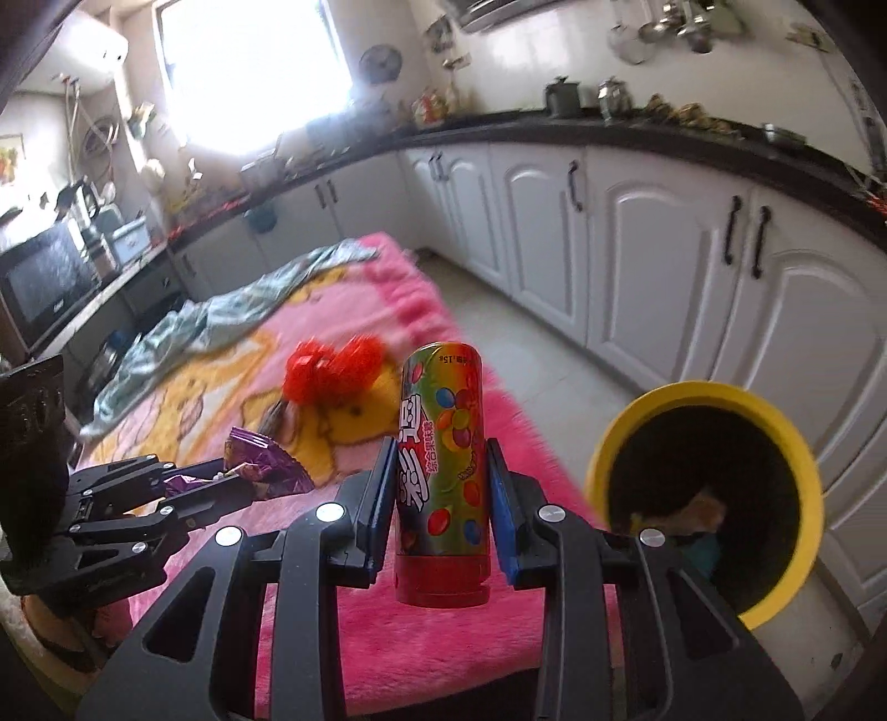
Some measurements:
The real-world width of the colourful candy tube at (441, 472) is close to twenty-nine millimetres.
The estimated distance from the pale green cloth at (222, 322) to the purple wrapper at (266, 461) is four hundred ninety-six millimetres.
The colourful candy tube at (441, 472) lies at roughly one hundred millimetres from the camera.
